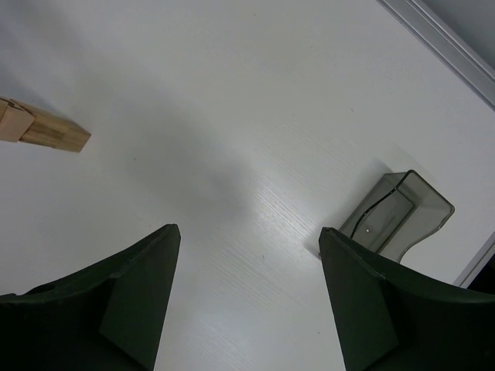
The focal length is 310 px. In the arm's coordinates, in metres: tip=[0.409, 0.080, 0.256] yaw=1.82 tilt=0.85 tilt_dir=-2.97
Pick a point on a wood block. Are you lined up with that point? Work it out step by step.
Wood block: at (16, 120)
Spot straight below the gripper: (233, 202)
Offset right in the picture ≈ -0.193 m
Offset up in the picture ≈ 0.082 m
Picture right, in the arm's axes = (cos(yaw), sin(yaw)) = (cos(1.82), sin(1.82)) = (-0.247, 0.969)
Picture up, in the arm's axes = (-sin(yaw), cos(yaw)) = (-0.969, -0.247)
Move = offset right * picture right + offset up * picture up = -0.193 * (-0.247, 0.969) + 0.082 * (-0.969, -0.247) = (-0.032, -0.207) m
Target = tip + move = (0.409, 0.080) + (-0.032, -0.207) = (0.377, -0.127) m
Length of the move = sqrt((-0.032)^2 + (-0.207)^2) = 0.209 m
Lined up (within 0.02 m)? 0.209 >= 0.02, so no
